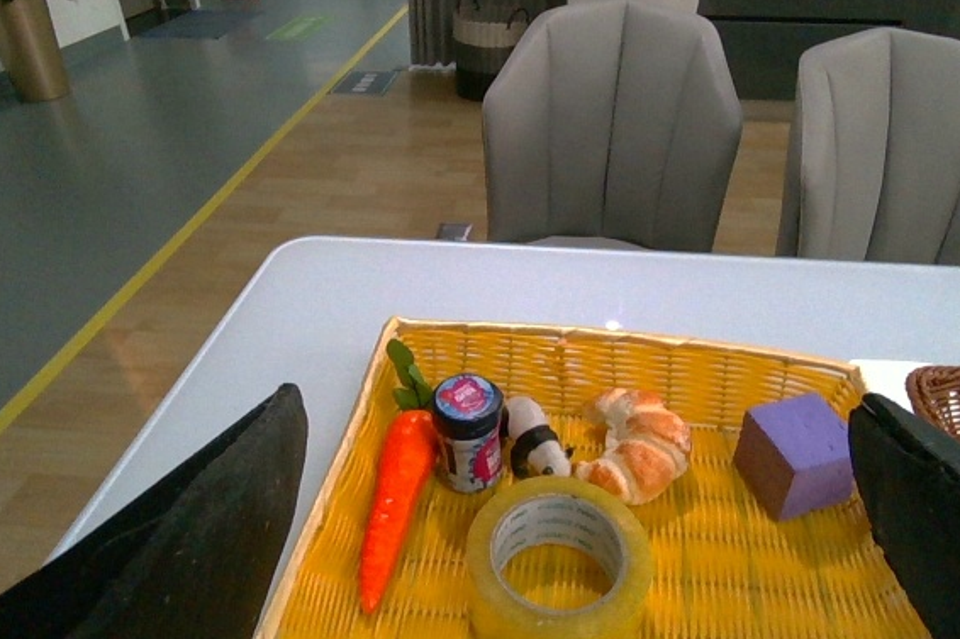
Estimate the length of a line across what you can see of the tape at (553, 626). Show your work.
Real span ≈ 10.4 cm
Edge pixels: (470, 572), (652, 572)
Span in the image = 652 - 470 = 182 px
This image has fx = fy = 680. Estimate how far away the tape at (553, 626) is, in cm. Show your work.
Depth = focal length · real span / span in the image = 680 · 10.4 / 182 = 38.9 cm
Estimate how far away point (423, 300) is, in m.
0.734
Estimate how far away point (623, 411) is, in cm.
50.9
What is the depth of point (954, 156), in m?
1.035
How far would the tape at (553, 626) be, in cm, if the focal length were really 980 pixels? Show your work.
Depth = focal length · real span / span in the image = 980 · 10.4 / 182 = 56.0 cm
